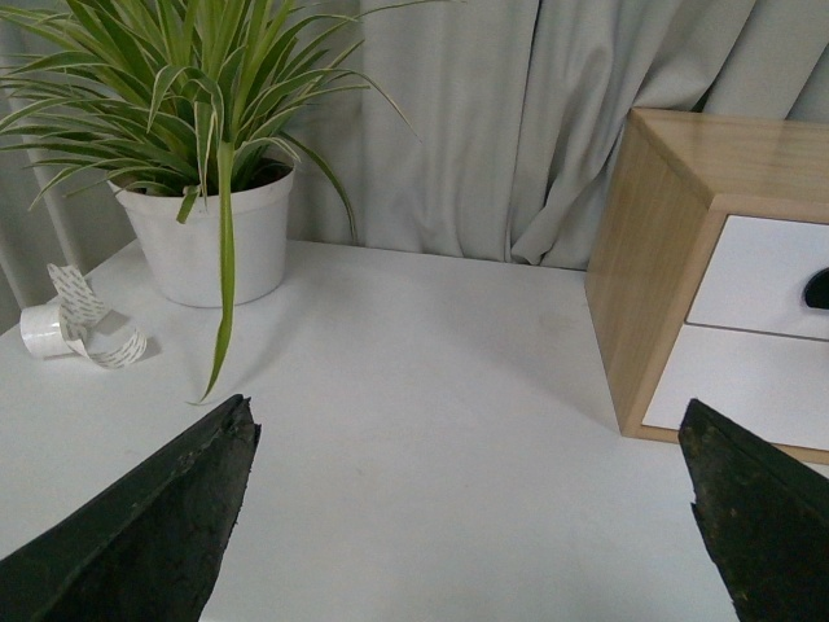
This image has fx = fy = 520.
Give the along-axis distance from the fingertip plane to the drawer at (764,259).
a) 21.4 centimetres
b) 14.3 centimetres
a

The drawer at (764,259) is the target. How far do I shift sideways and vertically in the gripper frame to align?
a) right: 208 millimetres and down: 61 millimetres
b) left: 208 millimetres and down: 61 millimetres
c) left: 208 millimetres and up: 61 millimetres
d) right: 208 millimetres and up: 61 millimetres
a

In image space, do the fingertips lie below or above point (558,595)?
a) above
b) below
a

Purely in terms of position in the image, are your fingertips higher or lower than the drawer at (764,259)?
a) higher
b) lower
b

